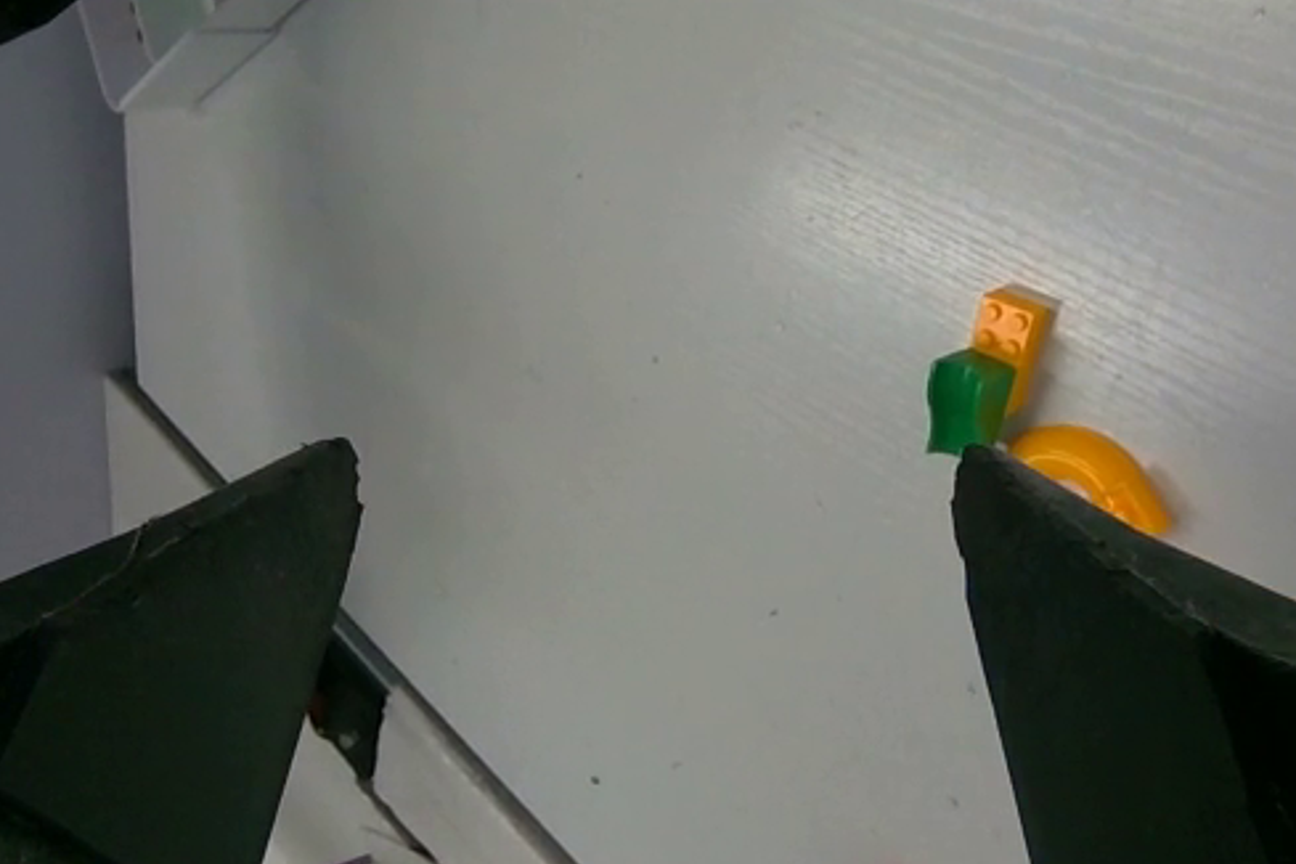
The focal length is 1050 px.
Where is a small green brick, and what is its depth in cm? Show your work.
Location: (971, 382)
Edge pixels: (928, 402), (1005, 402)
Apparent size = 1005 − 928 = 77 px
Actual size ≈ 2.0 cm
Depth = focal length × actual size / apparent size = 1050 × 2.0 / 77 = 27.3 cm
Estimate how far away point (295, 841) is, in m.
0.788
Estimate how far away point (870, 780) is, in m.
0.365
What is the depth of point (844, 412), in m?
0.338
